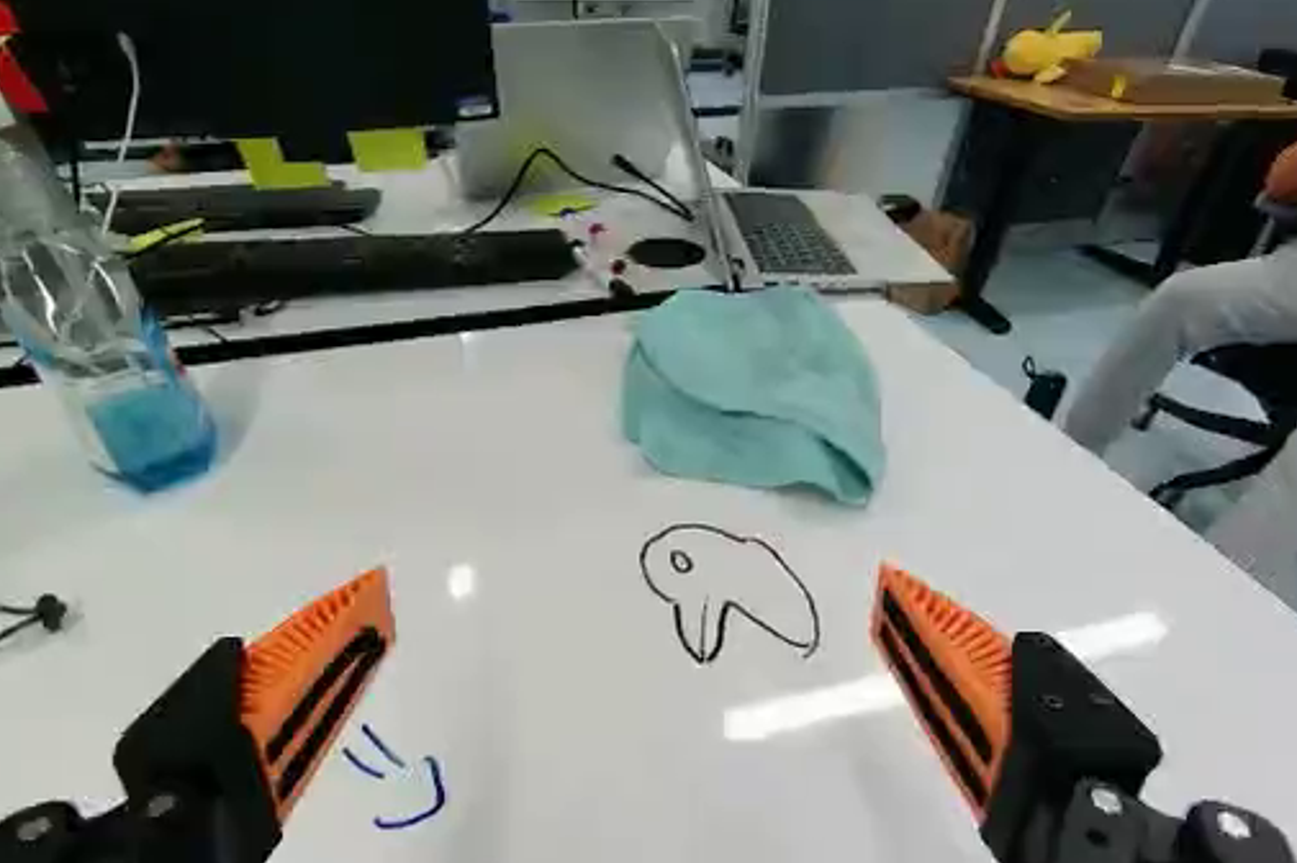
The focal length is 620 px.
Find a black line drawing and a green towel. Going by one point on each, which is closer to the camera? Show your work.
Black line drawing: pixel (712, 574), depth ≈ 35.0 cm
Green towel: pixel (746, 386), depth ≈ 44.7 cm
Comparison: 35.0 < 44.7
Closer: black line drawing
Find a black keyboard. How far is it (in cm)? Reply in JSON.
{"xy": [186, 273], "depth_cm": 58.5}
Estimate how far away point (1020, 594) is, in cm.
33.8
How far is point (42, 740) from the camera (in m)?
0.264
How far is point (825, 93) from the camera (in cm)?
213.0
